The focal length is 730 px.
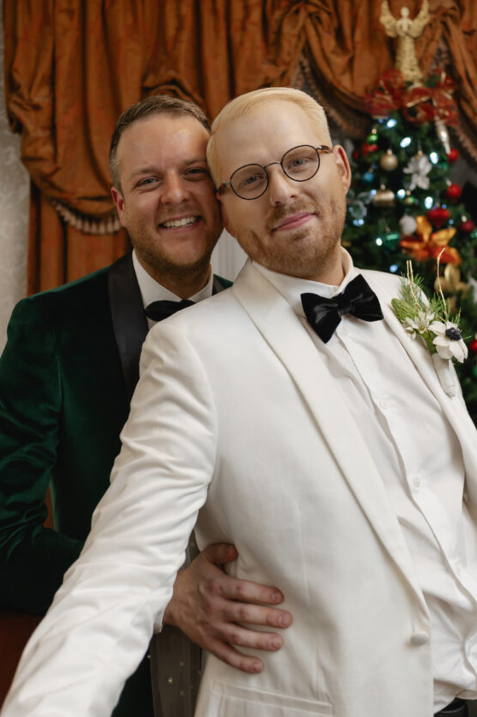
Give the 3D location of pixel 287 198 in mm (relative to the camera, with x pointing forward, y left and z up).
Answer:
(1317, -87, 287)

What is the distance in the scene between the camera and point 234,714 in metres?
1.17

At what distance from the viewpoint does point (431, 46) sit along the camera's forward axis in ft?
13.9

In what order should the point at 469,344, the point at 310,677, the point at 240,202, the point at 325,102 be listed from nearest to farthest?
the point at 310,677 → the point at 240,202 → the point at 469,344 → the point at 325,102

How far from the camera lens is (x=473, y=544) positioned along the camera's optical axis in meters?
1.39

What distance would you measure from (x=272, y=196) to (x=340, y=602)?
705 mm

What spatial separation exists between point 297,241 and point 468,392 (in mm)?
2572

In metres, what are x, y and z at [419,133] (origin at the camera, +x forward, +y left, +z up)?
(3.98, -0.98, 1.22)

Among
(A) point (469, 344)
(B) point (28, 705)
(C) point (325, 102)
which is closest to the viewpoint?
(B) point (28, 705)

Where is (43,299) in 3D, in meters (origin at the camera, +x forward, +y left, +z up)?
(1.59, 0.42, 0.13)

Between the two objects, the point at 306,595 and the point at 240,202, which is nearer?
the point at 306,595

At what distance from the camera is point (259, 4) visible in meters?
4.31

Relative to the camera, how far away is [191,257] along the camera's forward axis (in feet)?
5.23

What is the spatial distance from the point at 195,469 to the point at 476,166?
423 centimetres

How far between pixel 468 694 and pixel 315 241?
89 centimetres

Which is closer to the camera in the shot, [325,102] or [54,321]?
[54,321]

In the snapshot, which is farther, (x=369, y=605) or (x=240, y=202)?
(x=240, y=202)

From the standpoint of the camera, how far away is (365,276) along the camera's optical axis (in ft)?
5.32

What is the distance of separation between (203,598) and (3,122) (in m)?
4.02

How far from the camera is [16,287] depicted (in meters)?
4.60

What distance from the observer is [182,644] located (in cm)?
144

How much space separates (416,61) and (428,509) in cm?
357

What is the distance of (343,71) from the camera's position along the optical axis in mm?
4285
